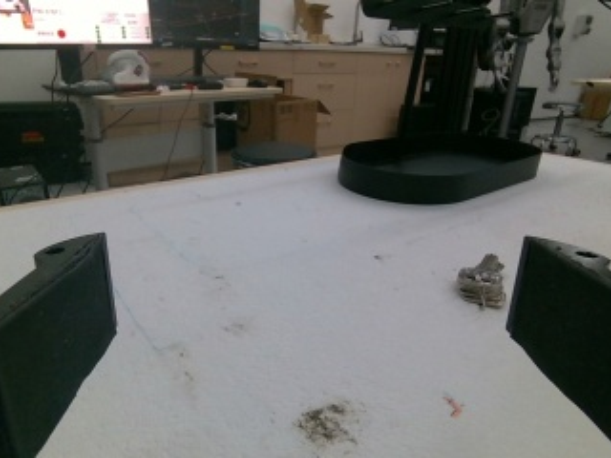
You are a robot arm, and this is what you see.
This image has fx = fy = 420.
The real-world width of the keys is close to 3cm.
